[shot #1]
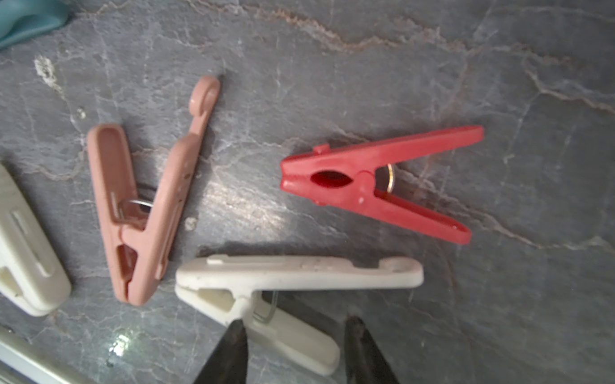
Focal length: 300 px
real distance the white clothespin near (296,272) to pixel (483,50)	3.2 in
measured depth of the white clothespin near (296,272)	3.8 in
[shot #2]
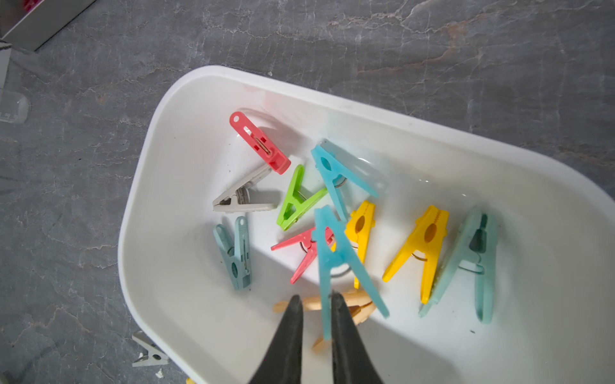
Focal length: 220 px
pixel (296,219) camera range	6.6 in
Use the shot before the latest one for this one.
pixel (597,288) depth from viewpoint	3.7 in
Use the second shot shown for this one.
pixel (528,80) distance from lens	5.2 in
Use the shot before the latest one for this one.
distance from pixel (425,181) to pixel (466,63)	1.3 in
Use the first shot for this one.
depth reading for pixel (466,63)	3.4 in
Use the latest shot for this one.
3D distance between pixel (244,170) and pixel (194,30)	6.2 in
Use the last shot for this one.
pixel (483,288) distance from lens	4.9 in
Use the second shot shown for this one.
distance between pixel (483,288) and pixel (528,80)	4.7 in
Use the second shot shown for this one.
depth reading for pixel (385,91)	6.3 in
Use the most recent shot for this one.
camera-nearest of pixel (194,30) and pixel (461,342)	Pixel (461,342)
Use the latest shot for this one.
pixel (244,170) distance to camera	7.6 in
